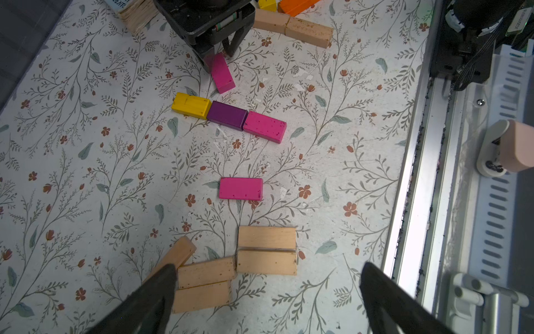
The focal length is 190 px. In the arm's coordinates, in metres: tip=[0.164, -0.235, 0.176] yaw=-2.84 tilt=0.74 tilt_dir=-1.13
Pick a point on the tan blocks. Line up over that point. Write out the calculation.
Tan blocks: pixel (266, 254)
Going straight down, the gripper lands at: (282, 241)
Gap right in the picture: about -0.021 m
Gap up in the picture: about -0.016 m
Picture right, in the arm's axes = (cos(yaw), sin(yaw)) = (cos(-2.84), sin(-2.84)) = (-0.955, -0.297)
Picture up, in the arm's axes = (-sin(yaw), cos(yaw)) = (0.297, -0.955)
Move = gap right * picture right + gap up * picture up = -0.021 * (-0.955, -0.297) + (-0.016) * (0.297, -0.955) = (0.015, 0.022) m
New position = tip + move = (0.164, -0.235) + (0.015, 0.022) = (0.179, -0.213) m
Length of the move = sqrt(0.015^2 + 0.022^2) = 0.027 m
Lined up before the move (within 0.02 m)? 0.027 >= 0.02, so no
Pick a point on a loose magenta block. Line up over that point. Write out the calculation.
Loose magenta block: pixel (240, 189)
Going straight down, the gripper lands at: (282, 241)
Gap right in the picture: about -0.055 m
Gap up in the picture: about 0.062 m
Picture right, in the arm's axes = (cos(yaw), sin(yaw)) = (cos(-2.84), sin(-2.84)) = (-0.955, -0.297)
Picture up, in the arm's axes = (-sin(yaw), cos(yaw)) = (0.297, -0.955)
Move = gap right * picture right + gap up * picture up = -0.055 * (-0.955, -0.297) + 0.062 * (0.297, -0.955) = (0.071, -0.043) m
New position = tip + move = (0.164, -0.235) + (0.071, -0.043) = (0.235, -0.278) m
Length of the move = sqrt(0.071^2 + (-0.043)^2) = 0.083 m
Lined up before the move (within 0.02 m)? 0.083 >= 0.02, so no
